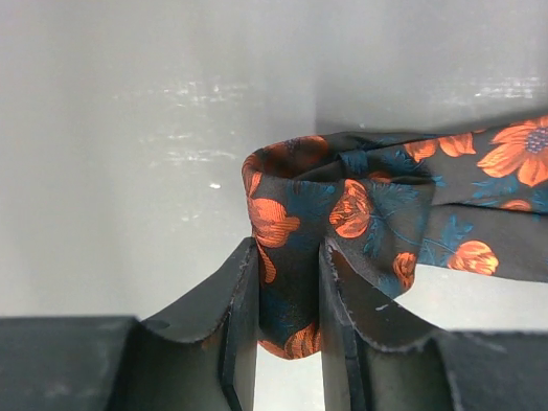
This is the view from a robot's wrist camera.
Work out how far the spot at x=379, y=52 is from the camera's viewpoint. Give it in m. Format: JSON
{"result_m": 0.177}
How far away from the viewer does the spot at x=542, y=133 sit in m? Format: JSON
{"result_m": 0.168}
Which one is less deep in the scene, the spot at x=497, y=88 or the spot at x=383, y=394? Format: JSON
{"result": "spot at x=383, y=394"}
What's the z-distance of the spot at x=15, y=130 from the camera in m? Format: JSON
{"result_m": 0.220}
